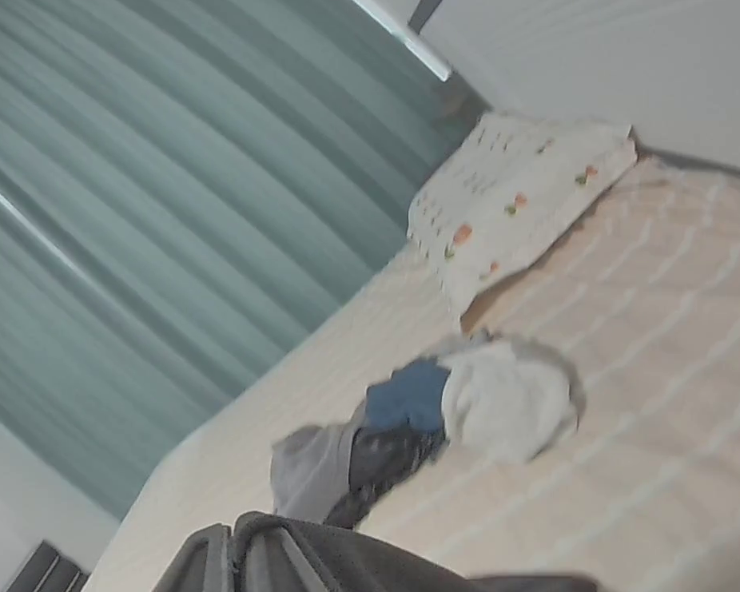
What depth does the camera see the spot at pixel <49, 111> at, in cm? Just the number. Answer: 138.1
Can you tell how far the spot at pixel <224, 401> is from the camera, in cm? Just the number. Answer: 199.2
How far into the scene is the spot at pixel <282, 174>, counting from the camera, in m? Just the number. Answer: 1.585
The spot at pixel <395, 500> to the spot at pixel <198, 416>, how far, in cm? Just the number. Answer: 178.7
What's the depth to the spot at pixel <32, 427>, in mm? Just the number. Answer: 2098
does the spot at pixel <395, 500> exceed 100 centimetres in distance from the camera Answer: No.
